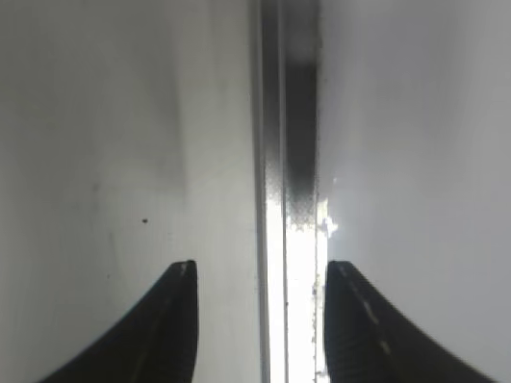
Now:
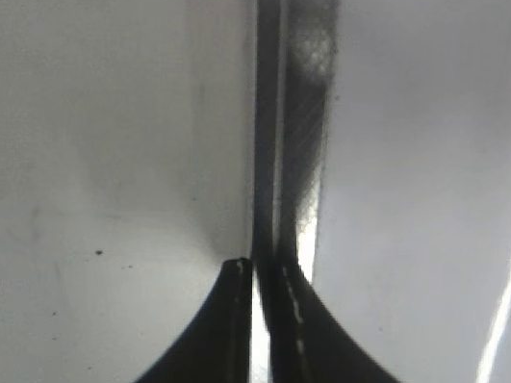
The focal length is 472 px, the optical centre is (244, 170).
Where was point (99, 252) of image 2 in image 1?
[145, 221]
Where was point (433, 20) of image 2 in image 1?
[398, 25]
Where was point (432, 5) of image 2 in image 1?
[396, 13]
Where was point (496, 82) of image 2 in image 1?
[453, 71]
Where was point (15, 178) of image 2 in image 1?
[83, 160]
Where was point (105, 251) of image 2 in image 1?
[149, 220]
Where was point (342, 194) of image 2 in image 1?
[337, 167]
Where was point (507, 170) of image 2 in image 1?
[472, 143]
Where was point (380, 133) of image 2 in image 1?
[364, 115]
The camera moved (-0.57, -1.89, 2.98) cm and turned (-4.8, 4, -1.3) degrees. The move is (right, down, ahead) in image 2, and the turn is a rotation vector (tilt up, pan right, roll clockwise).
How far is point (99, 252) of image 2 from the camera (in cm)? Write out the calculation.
Match in image 1: (145, 221)
Lens distortion: small
Without the rotation = (145, 221) rotated by (4.8, -4, 1.3) degrees = (110, 179)
Parallax in y = 179 − 252 = -73 px
Pixels from centre = 179 − 170 = 9 px
Depth = (focal length × move down − pixels from centre × move ahead) / parallax = (472 × (-1.89) − 9 × 2.98) / (-73) = (-892.08 − 26.82) / (-73) = -918.9 / (-73) = 12.6 cm
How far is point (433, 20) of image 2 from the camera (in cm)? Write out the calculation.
Match in image 1: (398, 25)
Lens distortion: small
Without the rotation = (398, 25) rotated by (4.8, -4, 1.3) degrees = (370, -13)
Parallax in x = 370 − 433 = -63 px
Pixels from centre = 370 − 244 = 126 px
Depth = (focal length × move right − pixels from centre × move ahead) / parallax = (472 × (-0.57) − 126 × 2.98) / (-63) = (-269.04 − 375.48) / (-63) = -644.52 / (-63) = 10.2 cm
